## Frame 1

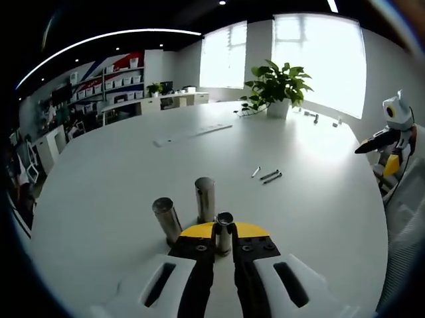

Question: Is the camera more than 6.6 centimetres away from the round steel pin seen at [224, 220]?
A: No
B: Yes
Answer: B

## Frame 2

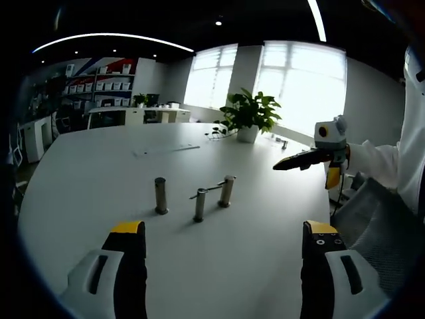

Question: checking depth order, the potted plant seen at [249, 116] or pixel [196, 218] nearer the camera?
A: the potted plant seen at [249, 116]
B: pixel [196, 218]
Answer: B

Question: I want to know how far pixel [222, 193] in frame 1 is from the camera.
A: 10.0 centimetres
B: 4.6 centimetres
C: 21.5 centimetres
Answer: C

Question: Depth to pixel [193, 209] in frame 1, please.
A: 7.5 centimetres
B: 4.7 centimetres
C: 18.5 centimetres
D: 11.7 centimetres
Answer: C

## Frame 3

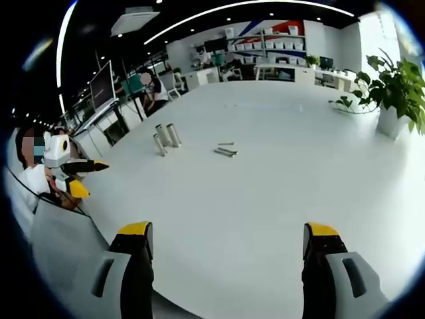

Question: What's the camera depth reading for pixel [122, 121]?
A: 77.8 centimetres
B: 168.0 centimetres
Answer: A

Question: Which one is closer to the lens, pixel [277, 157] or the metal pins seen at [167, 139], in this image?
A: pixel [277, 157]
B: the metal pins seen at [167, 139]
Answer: A

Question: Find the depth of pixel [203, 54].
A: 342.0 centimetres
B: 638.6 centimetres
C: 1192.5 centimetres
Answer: A

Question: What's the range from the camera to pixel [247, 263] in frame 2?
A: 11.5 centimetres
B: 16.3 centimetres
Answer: B

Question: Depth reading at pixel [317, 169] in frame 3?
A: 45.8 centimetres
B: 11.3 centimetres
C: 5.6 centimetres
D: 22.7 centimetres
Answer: D

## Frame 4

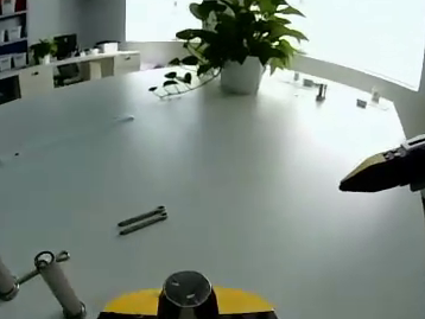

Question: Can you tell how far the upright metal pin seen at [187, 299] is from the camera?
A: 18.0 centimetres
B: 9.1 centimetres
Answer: B

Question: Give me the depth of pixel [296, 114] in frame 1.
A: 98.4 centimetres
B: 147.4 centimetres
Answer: A

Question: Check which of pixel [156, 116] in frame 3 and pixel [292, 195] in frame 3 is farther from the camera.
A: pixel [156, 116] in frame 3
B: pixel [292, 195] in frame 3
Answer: A

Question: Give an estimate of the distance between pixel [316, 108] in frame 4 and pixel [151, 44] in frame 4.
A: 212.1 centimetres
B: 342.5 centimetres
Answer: B

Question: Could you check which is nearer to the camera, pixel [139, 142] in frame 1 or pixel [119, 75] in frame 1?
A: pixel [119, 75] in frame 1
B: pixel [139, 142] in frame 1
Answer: B

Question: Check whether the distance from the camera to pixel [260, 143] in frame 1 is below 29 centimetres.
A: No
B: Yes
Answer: A

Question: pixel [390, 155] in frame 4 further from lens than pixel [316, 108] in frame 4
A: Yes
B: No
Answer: B

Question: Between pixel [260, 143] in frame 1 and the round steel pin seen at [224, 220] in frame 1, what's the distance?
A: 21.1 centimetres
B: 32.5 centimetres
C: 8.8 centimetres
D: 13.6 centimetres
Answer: B

